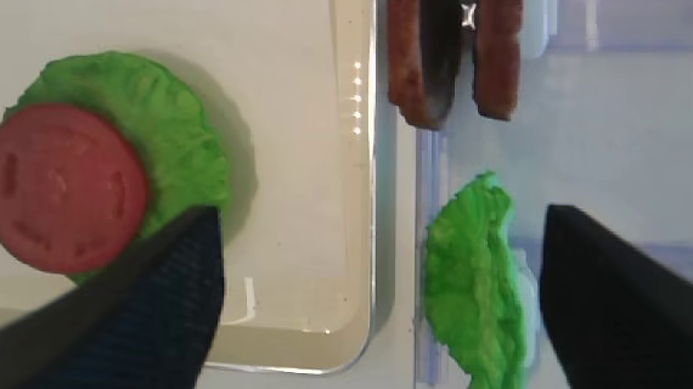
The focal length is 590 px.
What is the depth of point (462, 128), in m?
0.293
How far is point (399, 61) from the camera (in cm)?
20.5
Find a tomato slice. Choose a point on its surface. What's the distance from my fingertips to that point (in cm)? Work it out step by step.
Where the fingertips would meet: at (380, 244), depth ≈ 12.2 cm
Tomato slice: at (69, 192), depth ≈ 28.7 cm
Ahead = object depth − fingertip depth = 28.7 − 12.2 = 16.5 cm
Right of the fingertips ≈ -14.9 cm
Down from the fingertips ≈ 0.9 cm
Straight-line distance = √(ahead² + right² + down²) = √(16.5² + (-14.9)² + 0.9²) = 22.3 cm
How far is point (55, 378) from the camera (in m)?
0.063
